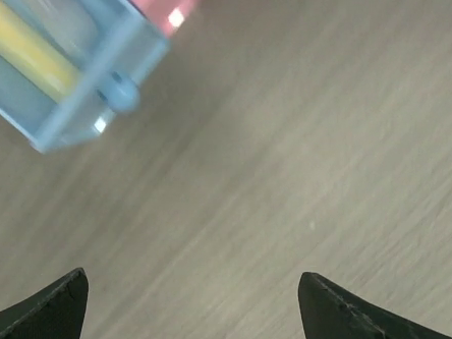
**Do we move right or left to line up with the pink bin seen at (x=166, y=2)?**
left

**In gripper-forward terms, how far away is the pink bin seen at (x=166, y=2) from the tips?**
approx. 16.0 centimeters

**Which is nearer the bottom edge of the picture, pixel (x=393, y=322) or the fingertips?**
pixel (x=393, y=322)

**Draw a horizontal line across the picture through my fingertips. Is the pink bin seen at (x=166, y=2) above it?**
yes

